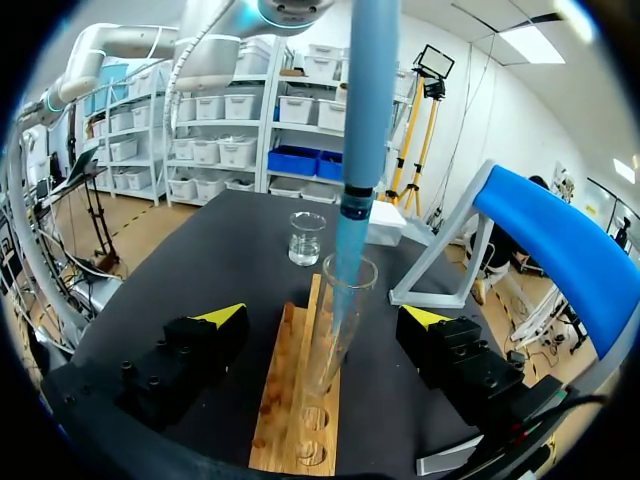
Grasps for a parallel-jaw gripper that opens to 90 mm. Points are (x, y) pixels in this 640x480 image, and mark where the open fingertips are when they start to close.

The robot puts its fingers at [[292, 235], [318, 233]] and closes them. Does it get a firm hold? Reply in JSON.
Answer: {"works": false, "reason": "too_narrow"}

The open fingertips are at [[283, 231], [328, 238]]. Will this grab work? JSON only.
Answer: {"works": true}

